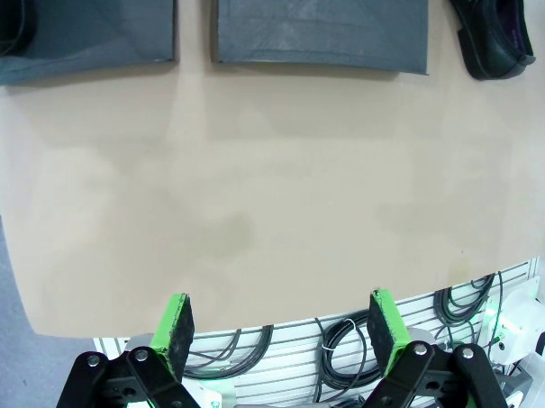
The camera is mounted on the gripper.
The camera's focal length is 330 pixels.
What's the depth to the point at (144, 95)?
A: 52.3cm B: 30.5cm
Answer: B
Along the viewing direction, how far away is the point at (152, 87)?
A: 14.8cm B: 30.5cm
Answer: B
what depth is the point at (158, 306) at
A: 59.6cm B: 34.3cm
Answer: B
